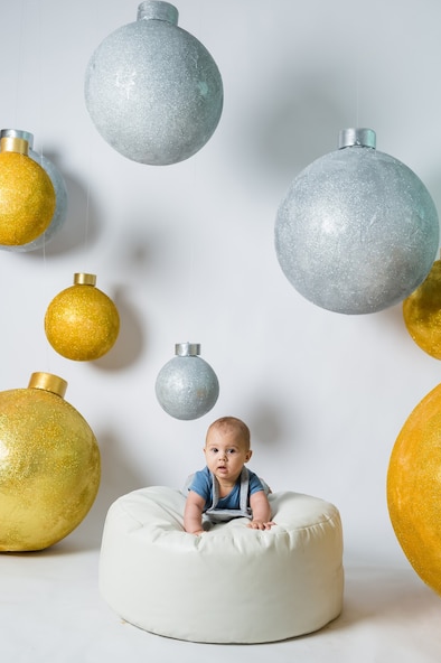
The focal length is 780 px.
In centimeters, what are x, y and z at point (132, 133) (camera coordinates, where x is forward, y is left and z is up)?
(199, 23, 51)

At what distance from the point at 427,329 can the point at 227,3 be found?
5.05 ft

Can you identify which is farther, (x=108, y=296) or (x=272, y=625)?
(x=108, y=296)

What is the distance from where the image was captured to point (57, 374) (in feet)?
10.1

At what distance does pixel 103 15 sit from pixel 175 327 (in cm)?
130

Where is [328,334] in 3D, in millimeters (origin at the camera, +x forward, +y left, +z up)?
(3005, -417, -11)

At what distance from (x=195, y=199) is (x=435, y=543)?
5.41 ft

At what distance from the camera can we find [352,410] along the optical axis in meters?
2.99

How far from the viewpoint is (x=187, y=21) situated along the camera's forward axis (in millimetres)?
3086

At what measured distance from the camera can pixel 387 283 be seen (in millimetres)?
1907

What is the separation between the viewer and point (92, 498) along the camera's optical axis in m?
2.69

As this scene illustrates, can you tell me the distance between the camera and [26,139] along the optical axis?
2617mm

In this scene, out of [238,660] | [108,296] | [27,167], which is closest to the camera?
[238,660]

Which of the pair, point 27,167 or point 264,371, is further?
point 264,371

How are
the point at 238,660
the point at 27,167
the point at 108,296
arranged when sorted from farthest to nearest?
the point at 108,296, the point at 27,167, the point at 238,660

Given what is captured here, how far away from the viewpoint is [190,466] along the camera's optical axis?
303 cm

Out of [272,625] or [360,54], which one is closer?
[272,625]

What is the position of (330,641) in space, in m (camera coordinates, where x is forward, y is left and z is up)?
(2.01, -0.28, -0.80)

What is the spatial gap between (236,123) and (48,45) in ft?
2.76

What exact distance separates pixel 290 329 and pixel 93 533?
108 cm

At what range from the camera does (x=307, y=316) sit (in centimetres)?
302

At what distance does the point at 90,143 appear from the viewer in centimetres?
312

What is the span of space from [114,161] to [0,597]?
1.70 m
